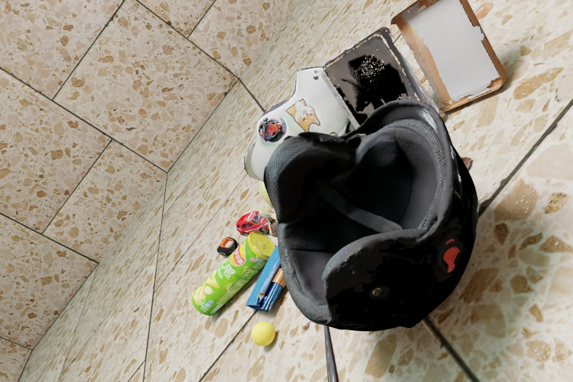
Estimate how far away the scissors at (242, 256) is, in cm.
119.4
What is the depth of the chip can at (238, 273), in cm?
106.6
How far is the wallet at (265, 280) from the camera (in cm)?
95.0
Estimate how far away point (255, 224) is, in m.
1.139
